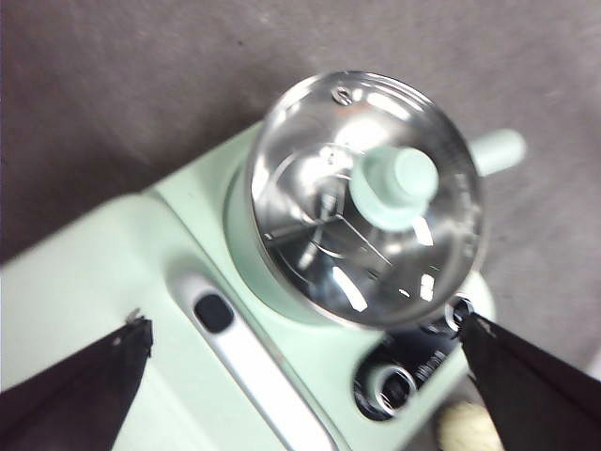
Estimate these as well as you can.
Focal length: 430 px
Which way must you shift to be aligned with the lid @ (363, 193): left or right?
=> right
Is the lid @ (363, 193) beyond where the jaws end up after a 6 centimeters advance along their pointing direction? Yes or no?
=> yes
